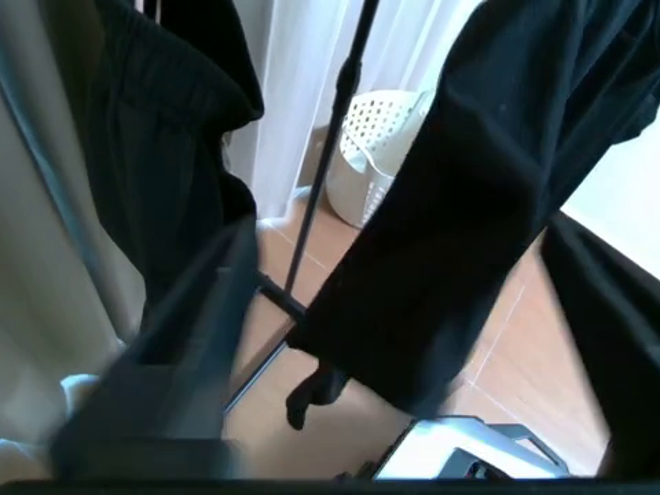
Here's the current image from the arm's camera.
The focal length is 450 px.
Question: What's the camera depth reading for the spot at 322,217?
Answer: 5.1 ft

Question: Does the camera see the spot at 549,325 at a greater distance than the spot at 168,154? (Y/N)
Answer: Y

Question: The spot at 168,154 from the spot at 549,325, distance?
Answer: 5.1 ft

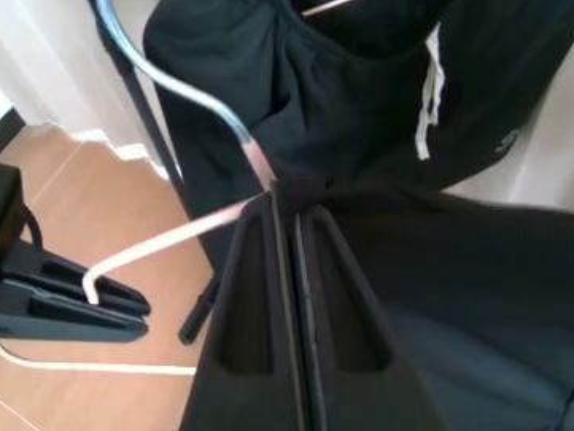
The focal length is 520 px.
Question: What's the camera depth reading for the spot at 94,151?
Answer: 5.4 ft

Question: Does the camera see the spot at 511,131 at a greater distance than the spot at 11,304? (Y/N)
Answer: Y

Question: The spot at 11,304 from the spot at 58,105, distance?
Answer: 4.8 ft

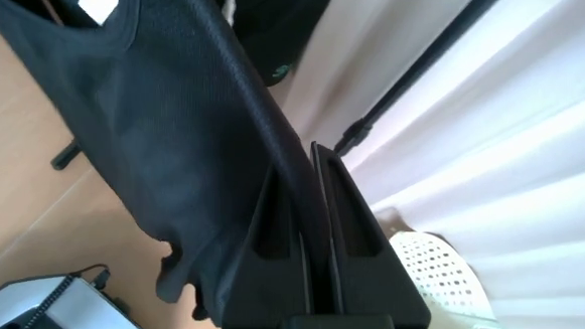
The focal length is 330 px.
Question: What's the camera depth reading for the spot at 6,228?
Answer: 3.0 ft

Question: Does the camera see the spot at 580,24 at a greater distance than the spot at 62,233? (Y/N)
Answer: N

Question: The spot at 482,56 from the spot at 6,228, distance?
Answer: 4.2 ft

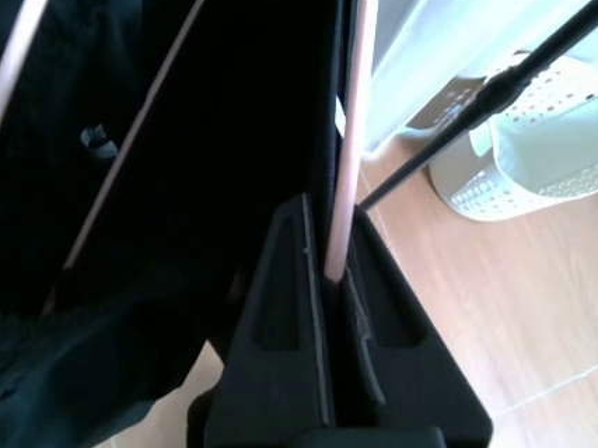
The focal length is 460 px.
Question: What's the camera depth reading for the spot at 518,42?
Answer: 2.8 ft

Question: Does the camera see the spot at 399,67 at a greater distance than the spot at 556,143? (Y/N)
Answer: N

Question: The spot at 500,254 from the spot at 399,67, distance?
Answer: 2.3 ft

